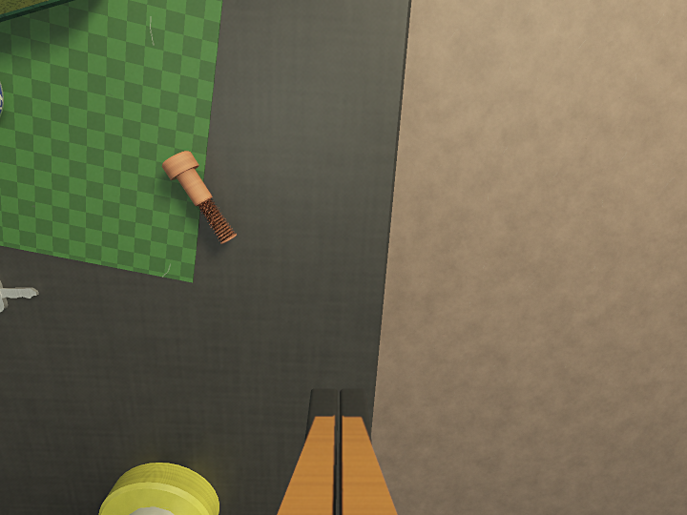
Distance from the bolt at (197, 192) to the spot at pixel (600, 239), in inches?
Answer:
44.6 in
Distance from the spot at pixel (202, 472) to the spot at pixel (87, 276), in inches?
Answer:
7.2 in
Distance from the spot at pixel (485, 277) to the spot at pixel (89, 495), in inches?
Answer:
38.3 in
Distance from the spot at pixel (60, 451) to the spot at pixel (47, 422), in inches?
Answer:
1.1 in
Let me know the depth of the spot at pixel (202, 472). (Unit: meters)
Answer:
0.298 m
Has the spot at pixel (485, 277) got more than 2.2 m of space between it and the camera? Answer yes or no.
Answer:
no
